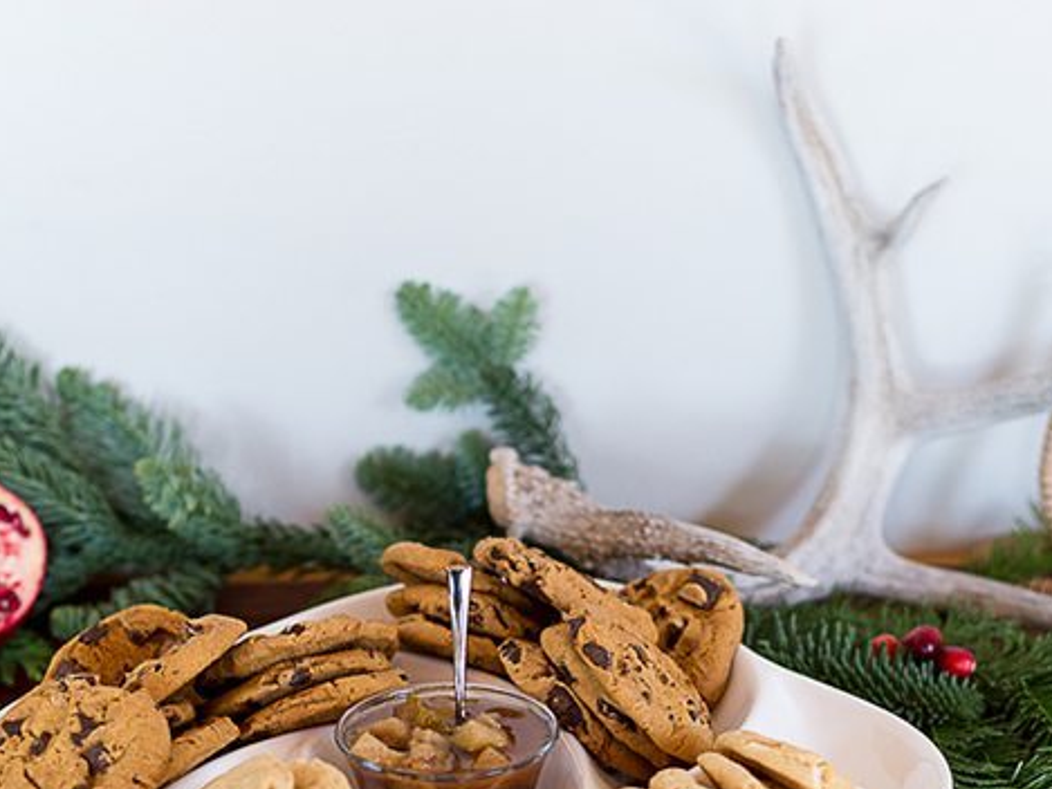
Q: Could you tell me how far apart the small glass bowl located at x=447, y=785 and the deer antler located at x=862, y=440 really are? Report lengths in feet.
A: Straight line: 1.1 feet.
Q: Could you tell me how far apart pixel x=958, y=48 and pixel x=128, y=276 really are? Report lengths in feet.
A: Straight line: 1.2 feet.
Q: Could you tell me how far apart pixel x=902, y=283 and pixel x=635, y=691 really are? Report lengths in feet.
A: Straight line: 1.0 feet.
